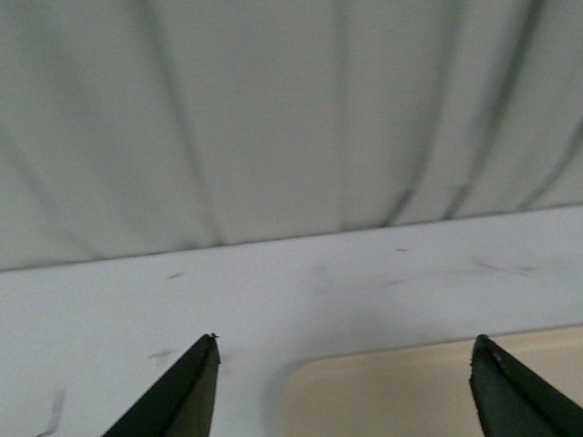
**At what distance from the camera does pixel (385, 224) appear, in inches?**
17.2 in

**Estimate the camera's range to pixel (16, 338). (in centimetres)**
37.1 cm

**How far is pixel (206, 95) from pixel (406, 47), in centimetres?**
13.0 cm

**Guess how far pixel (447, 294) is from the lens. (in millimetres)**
379 mm

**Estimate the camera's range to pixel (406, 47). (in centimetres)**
28.8 cm

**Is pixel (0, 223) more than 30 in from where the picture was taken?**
Nope

